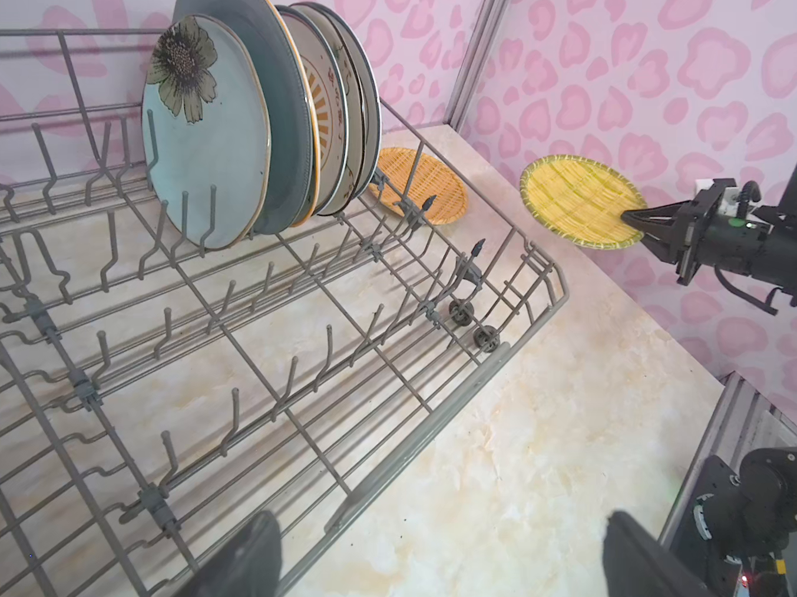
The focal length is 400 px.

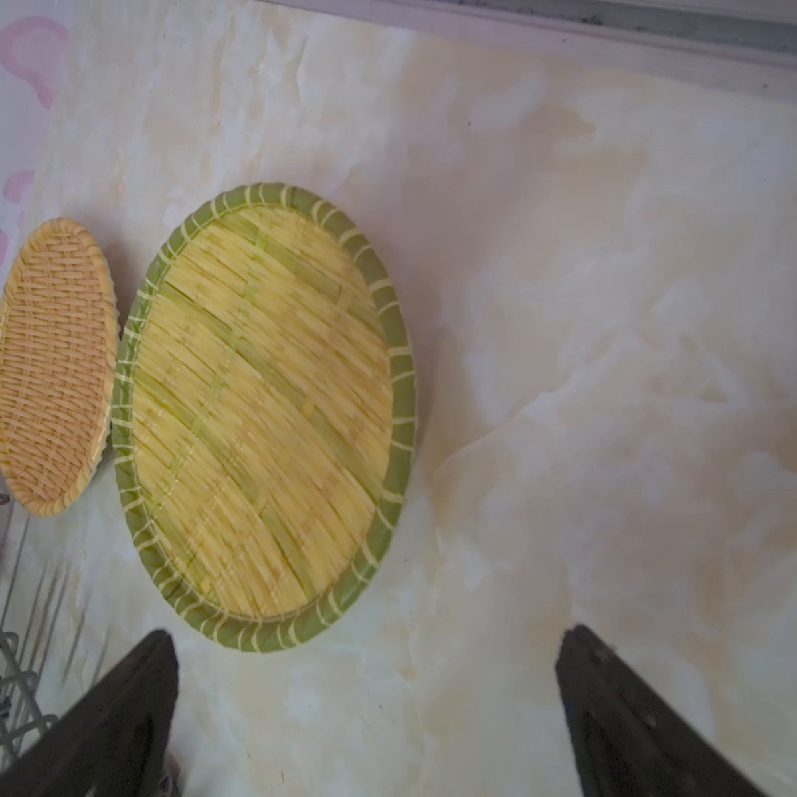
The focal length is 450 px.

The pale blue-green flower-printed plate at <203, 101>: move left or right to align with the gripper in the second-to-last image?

right

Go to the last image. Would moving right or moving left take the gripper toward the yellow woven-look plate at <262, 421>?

left

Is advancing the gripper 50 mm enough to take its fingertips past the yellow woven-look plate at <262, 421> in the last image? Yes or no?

No.

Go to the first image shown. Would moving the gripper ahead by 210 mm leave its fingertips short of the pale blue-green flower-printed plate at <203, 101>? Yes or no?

Yes.

